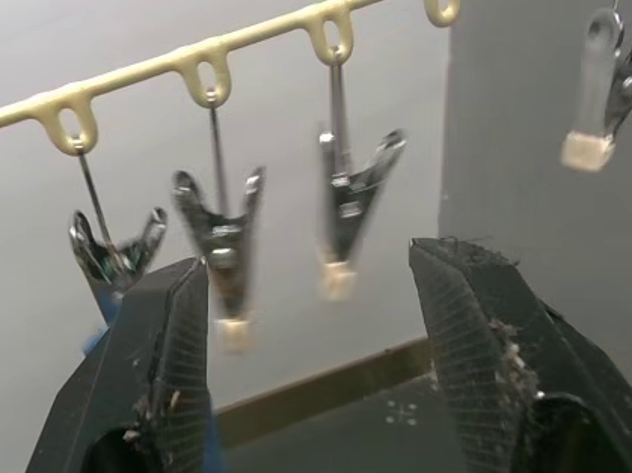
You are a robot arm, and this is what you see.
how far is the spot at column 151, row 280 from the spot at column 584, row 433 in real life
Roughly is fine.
Around 6 cm.
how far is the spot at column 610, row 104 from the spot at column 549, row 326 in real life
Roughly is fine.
Around 17 cm.
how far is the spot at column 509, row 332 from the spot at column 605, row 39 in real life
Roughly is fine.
Around 18 cm.
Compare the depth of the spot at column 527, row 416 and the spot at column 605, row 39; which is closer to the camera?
The spot at column 527, row 416.
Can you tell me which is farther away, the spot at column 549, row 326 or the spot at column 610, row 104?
The spot at column 610, row 104.
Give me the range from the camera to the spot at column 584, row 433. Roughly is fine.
Around 7 cm.
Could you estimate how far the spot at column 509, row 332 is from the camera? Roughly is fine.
Around 7 cm.
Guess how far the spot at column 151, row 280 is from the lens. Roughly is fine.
Around 9 cm.
